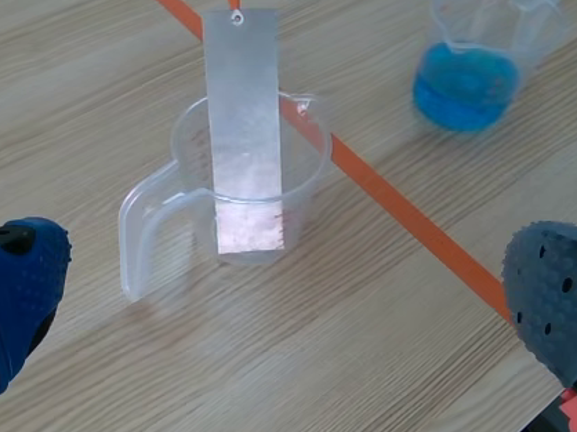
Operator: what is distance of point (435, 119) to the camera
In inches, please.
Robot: That's 17.3 in.
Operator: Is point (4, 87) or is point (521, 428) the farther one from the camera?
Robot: Farther: point (4, 87)
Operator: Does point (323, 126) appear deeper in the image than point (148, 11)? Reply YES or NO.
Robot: NO
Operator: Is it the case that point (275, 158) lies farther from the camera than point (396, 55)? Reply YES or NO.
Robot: NO
